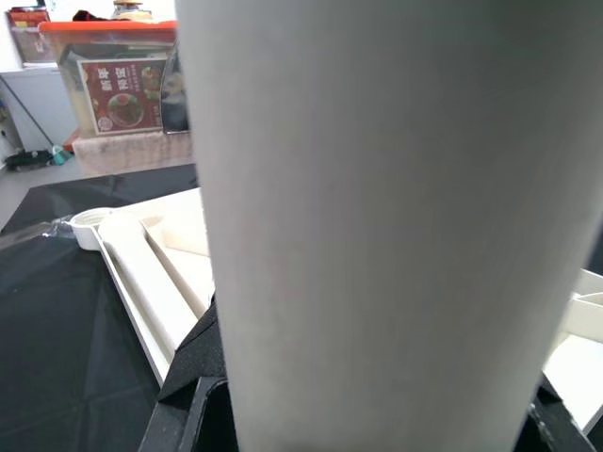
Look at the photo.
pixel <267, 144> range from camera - 54 millimeters
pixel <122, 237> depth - 428 millimeters
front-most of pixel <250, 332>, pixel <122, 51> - Pixel <250, 332>
